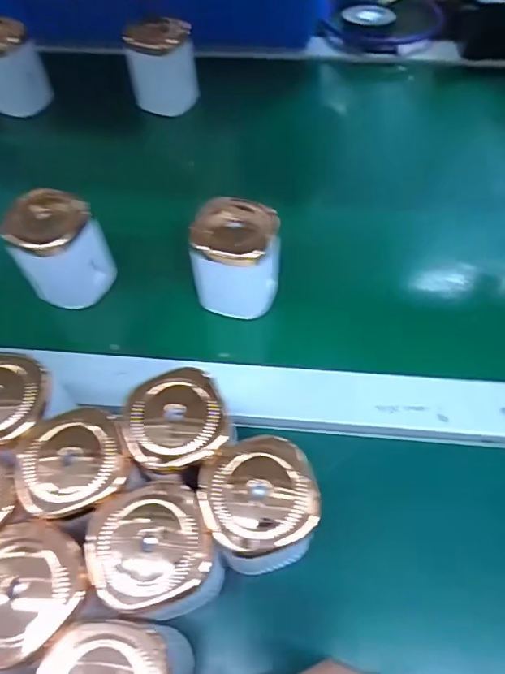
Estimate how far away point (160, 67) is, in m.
0.468
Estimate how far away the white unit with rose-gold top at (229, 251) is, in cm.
35.1
